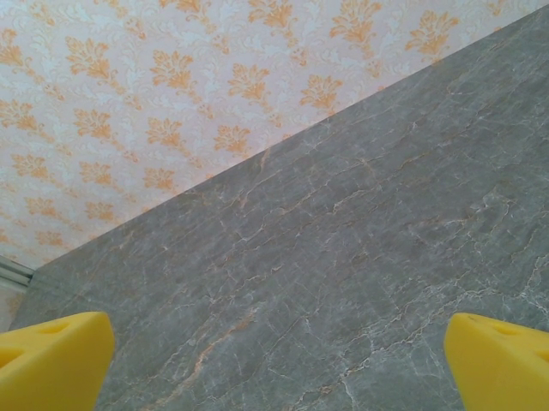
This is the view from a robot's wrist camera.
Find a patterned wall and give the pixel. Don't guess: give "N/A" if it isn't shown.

<171, 78>

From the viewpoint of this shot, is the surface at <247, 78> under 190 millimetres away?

nope

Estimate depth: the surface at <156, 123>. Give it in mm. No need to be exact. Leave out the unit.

460

